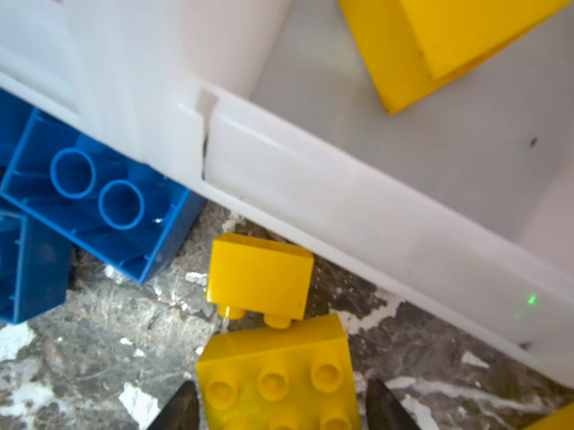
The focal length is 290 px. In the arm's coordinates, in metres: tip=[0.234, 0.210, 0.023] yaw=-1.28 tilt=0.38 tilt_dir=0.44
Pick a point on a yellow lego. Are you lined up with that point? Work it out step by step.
Yellow lego: at (275, 377)
Where the gripper would land: (277, 397)
Gap right in the picture ≈ 0.001 m
Gap up in the picture ≈ 0.009 m
Picture right, in the arm's axes = (cos(yaw), sin(yaw)) = (cos(-1.28), sin(-1.28)) = (0.287, -0.958)
Picture up, in the arm's axes = (-sin(yaw), cos(yaw)) = (0.958, 0.287)
Move = gap right × picture right + gap up × picture up = 0.001 × (0.287, -0.958) + 0.009 × (0.958, 0.287) = (0.009, 0.002) m
Goal = tip + move = (0.234, 0.210) + (0.009, 0.002) = (0.243, 0.212) m
Distance to move = √(0.009² + 0.002²) = 0.009 m
Lined up (within 0.02 m)? 0.009 < 0.02, so yes
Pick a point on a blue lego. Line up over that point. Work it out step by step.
Blue lego: at (122, 211)
Where the gripper would land: (277, 397)
Gap right in the picture ≈ -0.045 m
Gap up in the picture ≈ 0.056 m
Picture right, in the arm's axes = (cos(yaw), sin(yaw)) = (cos(-1.28), sin(-1.28)) = (0.287, -0.958)
Picture up, in the arm's axes = (-sin(yaw), cos(yaw)) = (0.958, 0.287)
Move = gap right × picture right + gap up × picture up = -0.045 × (0.287, -0.958) + 0.056 × (0.958, 0.287) = (0.041, 0.059) m
Goal = tip + move = (0.234, 0.210) + (0.041, 0.059) = (0.275, 0.269) m
Distance to move = √(0.041² + 0.059²) = 0.072 m
Lined up already (within 0.02 m)? 0.072 ≥ 0.02, so no
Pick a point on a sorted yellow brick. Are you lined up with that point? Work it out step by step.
Sorted yellow brick: at (431, 21)
Where the gripper would land: (277, 397)
Gap right in the picture ≈ 0.035 m
Gap up in the picture ≈ 0.094 m
Picture right, in the arm's axes = (cos(yaw), sin(yaw)) = (cos(-1.28), sin(-1.28)) = (0.287, -0.958)
Picture up, in the arm's axes = (-sin(yaw), cos(yaw)) = (0.958, 0.287)
Move = gap right × picture right + gap up × picture up = 0.035 × (0.287, -0.958) + 0.094 × (0.958, 0.287) = (0.100, -0.007) m
Goal = tip + move = (0.234, 0.210) + (0.100, -0.007) = (0.334, 0.203) m
Distance to move = √(0.100² + (-0.007)²) = 0.100 m
Lined up (within 0.02 m)? 0.100 ≥ 0.02, so no
